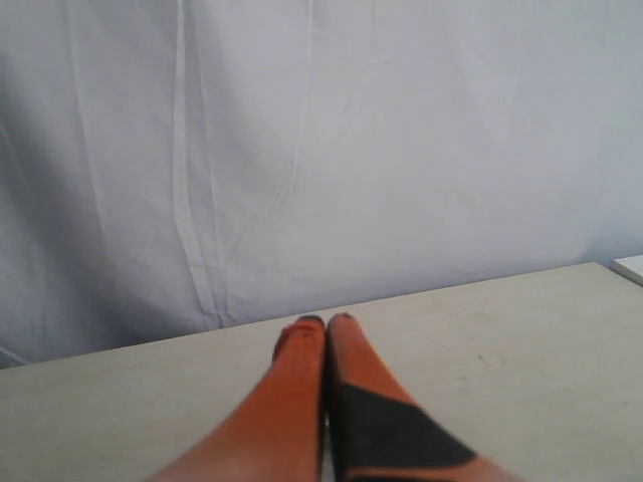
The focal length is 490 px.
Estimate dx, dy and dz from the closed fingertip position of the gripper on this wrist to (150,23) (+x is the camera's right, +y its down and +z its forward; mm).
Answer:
(-204, -265, 476)

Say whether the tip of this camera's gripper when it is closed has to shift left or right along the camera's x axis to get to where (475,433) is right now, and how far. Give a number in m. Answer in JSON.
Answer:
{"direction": "right", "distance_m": 0.182}

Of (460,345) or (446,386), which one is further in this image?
(460,345)

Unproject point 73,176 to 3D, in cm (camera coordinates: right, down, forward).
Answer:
(-31.7, -5.5, 64.3)

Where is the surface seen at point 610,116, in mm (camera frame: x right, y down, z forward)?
(523, -183, 901)

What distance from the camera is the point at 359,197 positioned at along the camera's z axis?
0.810m

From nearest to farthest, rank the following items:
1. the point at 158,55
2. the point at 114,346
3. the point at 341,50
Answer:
the point at 158,55
the point at 341,50
the point at 114,346

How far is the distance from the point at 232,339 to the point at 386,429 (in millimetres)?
688

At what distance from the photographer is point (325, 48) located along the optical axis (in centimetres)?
68.2

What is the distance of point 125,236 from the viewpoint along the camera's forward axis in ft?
2.300

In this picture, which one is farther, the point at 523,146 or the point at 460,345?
the point at 523,146

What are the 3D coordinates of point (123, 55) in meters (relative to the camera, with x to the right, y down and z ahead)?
(-0.238, -0.196, 0.602)

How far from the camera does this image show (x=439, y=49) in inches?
29.18

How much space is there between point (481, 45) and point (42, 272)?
0.717m

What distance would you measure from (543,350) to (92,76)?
2.369 ft

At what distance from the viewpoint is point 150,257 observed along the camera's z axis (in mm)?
727

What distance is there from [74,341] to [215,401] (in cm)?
27.2

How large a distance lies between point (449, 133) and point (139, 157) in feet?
1.578

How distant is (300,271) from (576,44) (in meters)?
0.583

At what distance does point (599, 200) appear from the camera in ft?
3.230

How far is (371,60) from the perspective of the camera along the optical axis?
0.713 metres

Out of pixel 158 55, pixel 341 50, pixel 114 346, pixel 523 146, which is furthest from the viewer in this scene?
pixel 523 146

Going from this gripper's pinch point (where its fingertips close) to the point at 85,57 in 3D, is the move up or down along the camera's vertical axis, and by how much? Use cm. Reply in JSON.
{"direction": "up", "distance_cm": 22.2}

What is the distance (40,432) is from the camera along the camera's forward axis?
0.554 metres

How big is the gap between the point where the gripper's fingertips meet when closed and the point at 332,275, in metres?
0.740

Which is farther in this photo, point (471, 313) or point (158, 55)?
point (471, 313)

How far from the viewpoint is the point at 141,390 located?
62.3 cm
